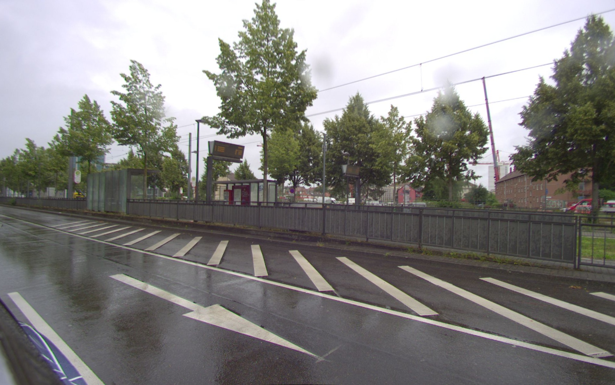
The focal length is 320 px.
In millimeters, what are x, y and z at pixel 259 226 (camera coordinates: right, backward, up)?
(-1516, -11186, -1173)

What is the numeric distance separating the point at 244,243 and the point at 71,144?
70.6ft

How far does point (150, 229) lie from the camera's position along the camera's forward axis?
49.3 ft

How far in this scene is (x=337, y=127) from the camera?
3492cm

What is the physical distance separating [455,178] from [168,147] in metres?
26.0

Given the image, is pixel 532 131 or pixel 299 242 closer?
pixel 299 242

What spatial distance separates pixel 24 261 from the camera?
7.48 metres

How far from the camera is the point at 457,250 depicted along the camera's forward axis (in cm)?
730

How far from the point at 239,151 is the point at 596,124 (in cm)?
2458

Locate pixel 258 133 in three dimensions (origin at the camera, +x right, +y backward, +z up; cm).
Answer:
(-163, -1170, 205)

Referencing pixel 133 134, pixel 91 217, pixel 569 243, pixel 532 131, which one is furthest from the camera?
pixel 532 131

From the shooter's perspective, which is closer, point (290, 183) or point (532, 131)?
point (532, 131)

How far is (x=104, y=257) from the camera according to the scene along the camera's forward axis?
8088 mm

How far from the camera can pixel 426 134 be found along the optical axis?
1111 inches

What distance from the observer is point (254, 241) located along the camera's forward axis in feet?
33.7

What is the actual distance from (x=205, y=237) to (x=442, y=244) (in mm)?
8257

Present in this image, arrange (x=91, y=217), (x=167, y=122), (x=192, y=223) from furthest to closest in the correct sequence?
(x=91, y=217)
(x=167, y=122)
(x=192, y=223)

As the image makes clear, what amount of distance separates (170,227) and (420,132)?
23830 mm

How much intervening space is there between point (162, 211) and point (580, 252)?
15526 millimetres

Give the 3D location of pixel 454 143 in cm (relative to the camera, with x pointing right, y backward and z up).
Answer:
(1318, -2772, 399)

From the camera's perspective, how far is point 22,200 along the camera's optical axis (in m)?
39.0

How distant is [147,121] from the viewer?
58.2ft

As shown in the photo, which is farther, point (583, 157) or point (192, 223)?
point (583, 157)
